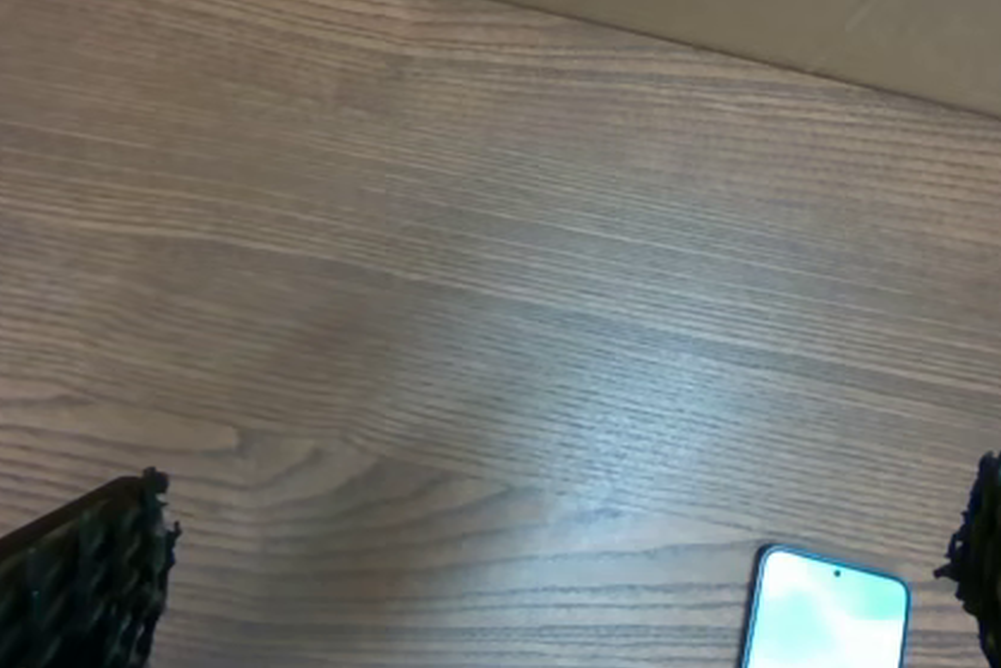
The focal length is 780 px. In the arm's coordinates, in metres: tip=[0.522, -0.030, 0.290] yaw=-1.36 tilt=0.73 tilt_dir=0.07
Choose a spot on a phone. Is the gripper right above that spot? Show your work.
Phone: pixel (829, 614)
Going straight down, the gripper lands at: (462, 473)
Error right in the picture: about 0.176 m
Error up in the picture: about -0.065 m
Picture right, in the arm's axes = (cos(yaw), sin(yaw)) = (cos(-1.36), sin(-1.36)) = (0.209, -0.978)
Picture up, in the arm's axes = (-sin(yaw), cos(yaw)) = (0.978, 0.209)
Move = error right * picture right + error up * picture up = 0.176 * (0.209, -0.978) + (-0.065) * (0.978, 0.209) = (-0.027, -0.186) m
Goal = tip + move = (0.522, -0.030) + (-0.027, -0.186) = (0.495, -0.216) m
Distance to move = sqrt((-0.027)^2 + (-0.186)^2) = 0.188 m
Lined up (within 0.02 m)? 0.188 >= 0.02, so no
